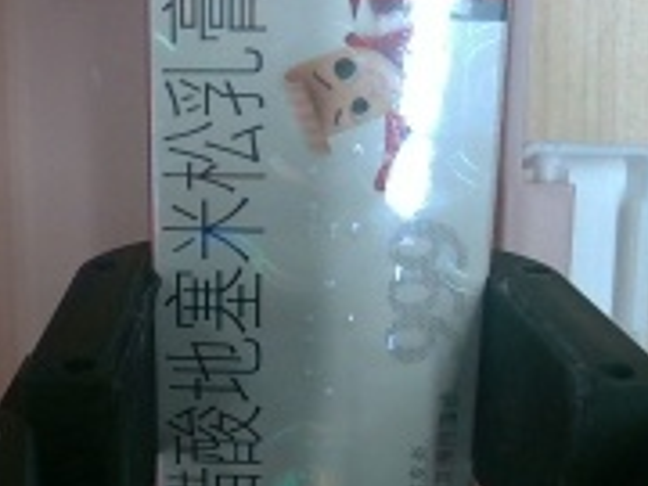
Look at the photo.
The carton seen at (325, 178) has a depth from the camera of 9.0 cm.
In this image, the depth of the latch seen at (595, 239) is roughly 15.4 cm.
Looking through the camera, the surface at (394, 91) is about 8.9 cm away.
